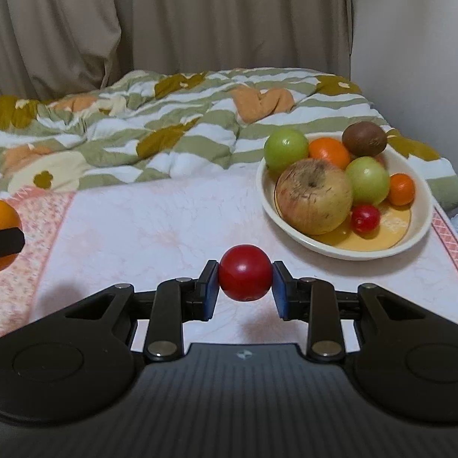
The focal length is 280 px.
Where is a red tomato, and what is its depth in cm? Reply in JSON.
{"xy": [244, 268], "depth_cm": 13.0}
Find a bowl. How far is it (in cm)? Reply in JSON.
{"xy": [422, 208], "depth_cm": 26.5}
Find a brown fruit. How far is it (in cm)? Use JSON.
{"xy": [363, 138], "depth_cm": 29.4}
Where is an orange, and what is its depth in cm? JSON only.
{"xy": [324, 148], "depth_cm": 31.0}
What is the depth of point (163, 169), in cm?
61.4
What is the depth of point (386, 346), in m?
0.054
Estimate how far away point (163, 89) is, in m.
1.058
